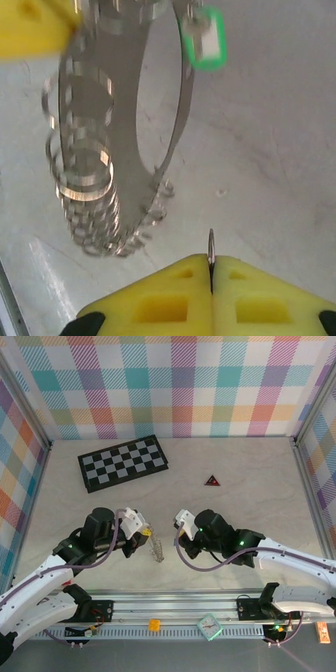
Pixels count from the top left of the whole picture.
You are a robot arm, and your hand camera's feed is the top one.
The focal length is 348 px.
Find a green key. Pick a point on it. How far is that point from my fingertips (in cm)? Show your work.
Where the fingertips would meet: pixel (211, 275), depth: about 9.3 cm
Green key: pixel (203, 38), depth: about 13.9 cm
Forward = object depth - fingertip depth = 13.9 - 9.3 = 4.6 cm
Right of the fingertips: about -0.3 cm
Down from the fingertips: about -7.8 cm
Total distance = sqrt(forward^2 + right^2 + down^2) = sqrt(4.6^2 + (-0.3)^2 + (-7.8)^2) = 9.1 cm
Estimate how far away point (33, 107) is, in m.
0.307
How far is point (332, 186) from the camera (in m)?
0.261
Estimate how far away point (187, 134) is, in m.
0.286
